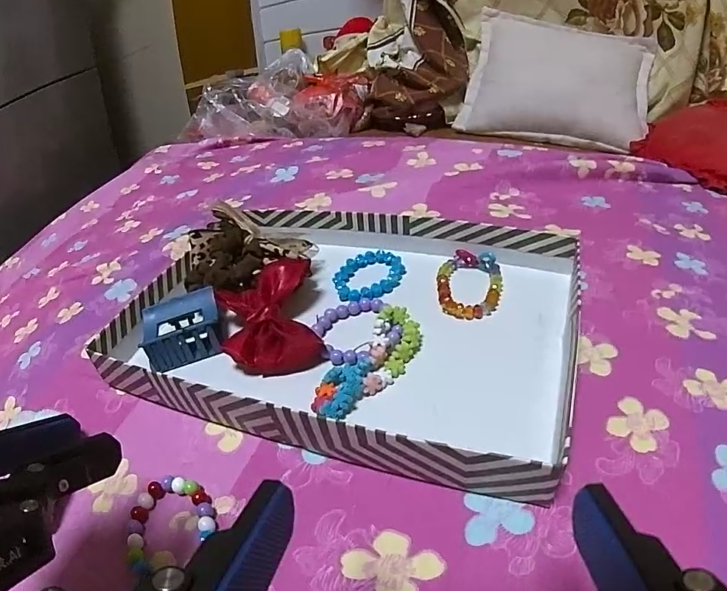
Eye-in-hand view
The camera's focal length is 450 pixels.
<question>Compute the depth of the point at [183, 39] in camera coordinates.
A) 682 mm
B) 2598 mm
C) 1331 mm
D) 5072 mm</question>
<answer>C)</answer>
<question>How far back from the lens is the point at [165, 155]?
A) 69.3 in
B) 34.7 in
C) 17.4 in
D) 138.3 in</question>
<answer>B)</answer>
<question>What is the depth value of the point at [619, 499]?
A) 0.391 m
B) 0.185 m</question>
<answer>B)</answer>
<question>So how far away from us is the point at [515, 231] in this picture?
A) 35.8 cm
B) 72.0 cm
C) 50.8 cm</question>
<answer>A)</answer>
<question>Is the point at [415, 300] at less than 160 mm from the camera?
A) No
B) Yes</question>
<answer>A)</answer>
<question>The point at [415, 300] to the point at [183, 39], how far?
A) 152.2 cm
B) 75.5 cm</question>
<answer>A)</answer>
